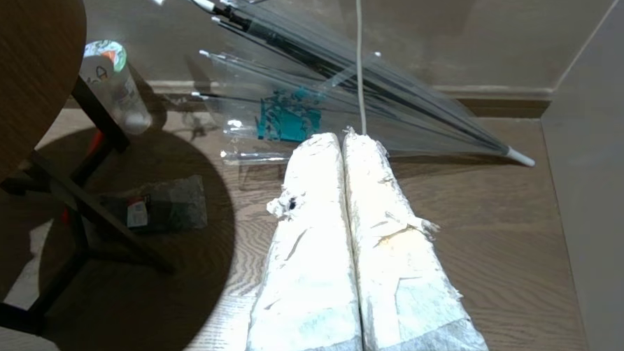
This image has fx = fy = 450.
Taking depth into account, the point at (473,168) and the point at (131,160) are 647 millimetres apart.
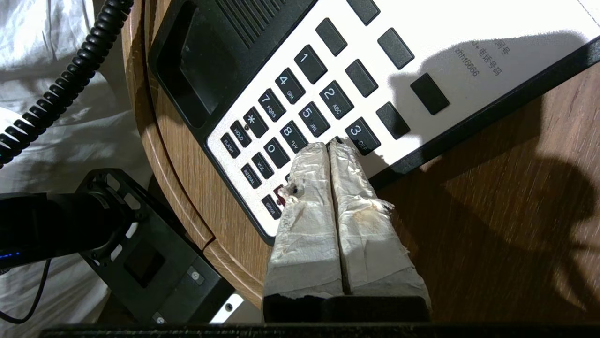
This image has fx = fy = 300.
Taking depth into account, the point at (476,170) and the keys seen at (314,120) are 86 millimetres apart.
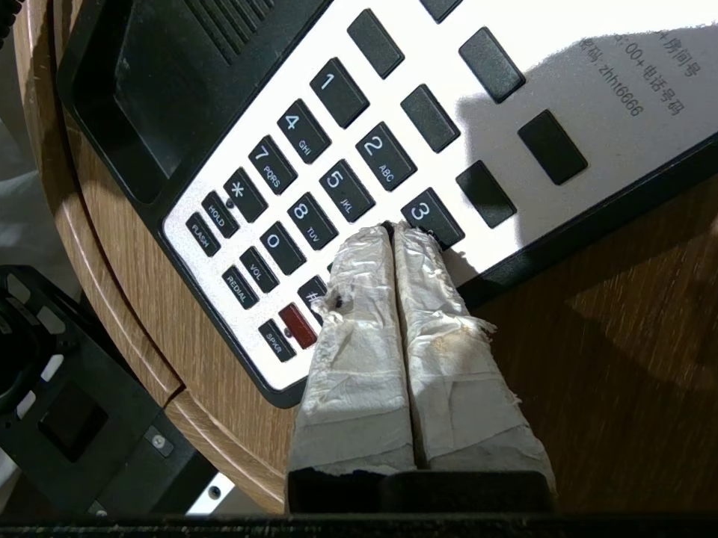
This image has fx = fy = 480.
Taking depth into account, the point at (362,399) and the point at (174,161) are 134 millimetres apart.
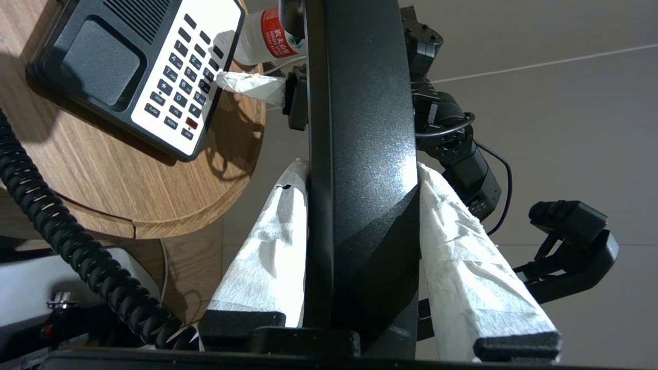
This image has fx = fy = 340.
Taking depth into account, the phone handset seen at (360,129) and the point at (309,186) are 23 millimetres apart.
